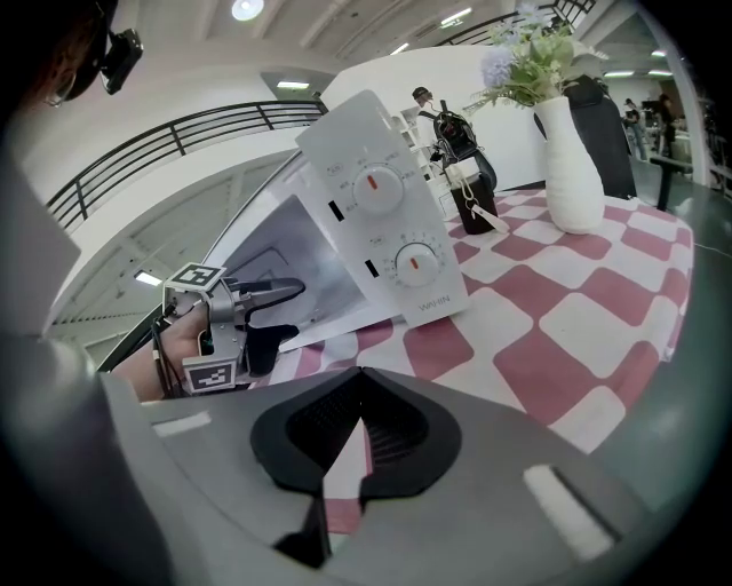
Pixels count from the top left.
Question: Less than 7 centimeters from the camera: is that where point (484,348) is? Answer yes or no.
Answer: no

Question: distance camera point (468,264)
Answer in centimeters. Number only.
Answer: 26.2

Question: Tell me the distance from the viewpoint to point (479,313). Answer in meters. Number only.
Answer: 0.182

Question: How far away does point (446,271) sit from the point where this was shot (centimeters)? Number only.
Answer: 16.1

